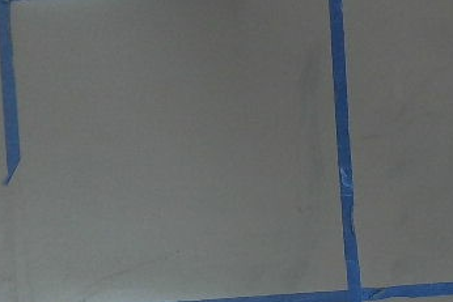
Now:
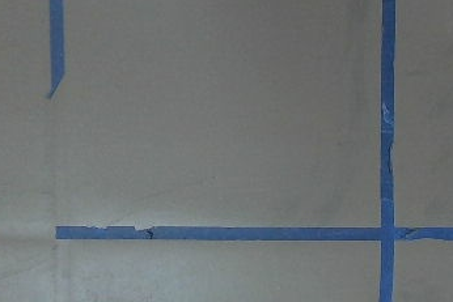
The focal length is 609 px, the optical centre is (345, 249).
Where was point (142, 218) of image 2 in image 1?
[106, 298]
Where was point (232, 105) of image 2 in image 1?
[191, 179]
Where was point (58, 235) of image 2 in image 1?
out of view
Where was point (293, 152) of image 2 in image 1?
[255, 221]
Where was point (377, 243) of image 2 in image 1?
out of view
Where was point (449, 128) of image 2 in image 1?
[408, 188]
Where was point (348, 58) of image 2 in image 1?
[304, 126]
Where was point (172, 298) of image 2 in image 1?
out of view
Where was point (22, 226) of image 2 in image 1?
out of view
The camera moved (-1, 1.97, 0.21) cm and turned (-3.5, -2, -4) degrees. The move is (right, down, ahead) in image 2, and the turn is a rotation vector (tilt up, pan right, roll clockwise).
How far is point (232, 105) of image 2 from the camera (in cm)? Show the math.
In image 1: (191, 179)
Lens distortion: small
With the camera's turn undone = (191, 179) rotated by (3.5, 2, 4) degrees = (219, 132)
Parallax in y = 132 - 105 = 27 px
Pixels from centre = 132 - 249 = -117 px
Depth = (focal length * move down - pixels from centre * move ahead) / parallax = (609 * 1.97 - (-117) * 0.21) / 27 = (1199.73 - (-24.57)) / 27 = 1224.3 / 27 = 45.3 cm
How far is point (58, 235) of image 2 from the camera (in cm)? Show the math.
In image 1: out of view, so can't triangulate
Depth by eye ~ 45.9 cm
